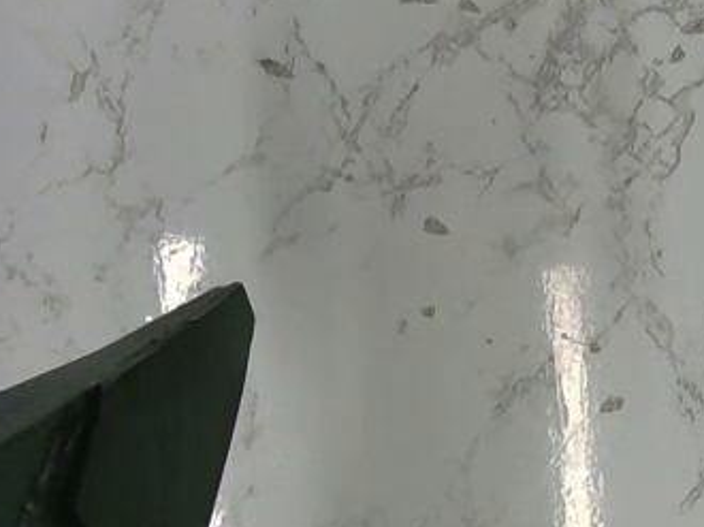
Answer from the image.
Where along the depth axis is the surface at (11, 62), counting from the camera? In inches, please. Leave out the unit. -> 12.7
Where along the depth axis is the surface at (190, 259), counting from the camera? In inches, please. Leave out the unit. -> 12.9
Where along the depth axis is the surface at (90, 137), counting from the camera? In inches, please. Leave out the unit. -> 12.8
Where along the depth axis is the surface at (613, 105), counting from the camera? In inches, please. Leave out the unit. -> 13.1
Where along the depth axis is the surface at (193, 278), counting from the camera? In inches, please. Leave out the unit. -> 12.9
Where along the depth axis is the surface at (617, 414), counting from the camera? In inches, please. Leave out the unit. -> 13.4
